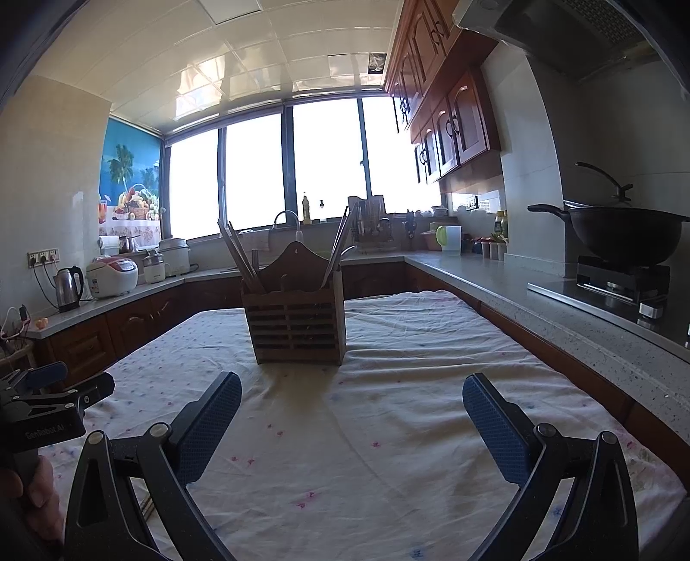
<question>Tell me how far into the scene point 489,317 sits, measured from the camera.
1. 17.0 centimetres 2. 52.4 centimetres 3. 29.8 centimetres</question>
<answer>2</answer>
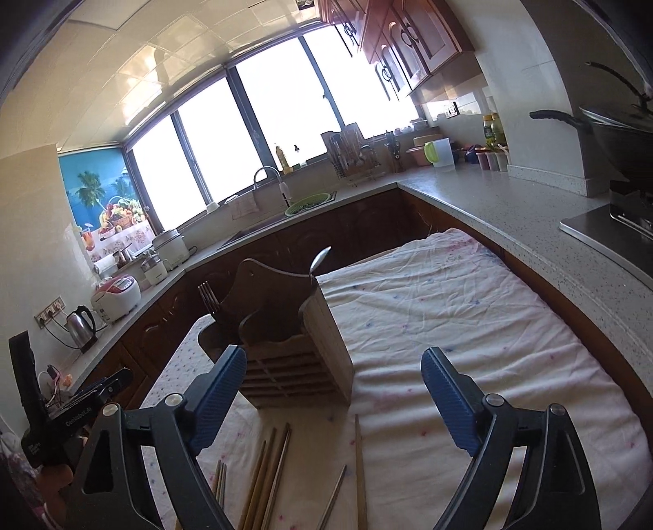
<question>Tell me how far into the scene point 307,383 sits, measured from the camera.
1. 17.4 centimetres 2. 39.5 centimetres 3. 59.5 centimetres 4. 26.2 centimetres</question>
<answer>4</answer>
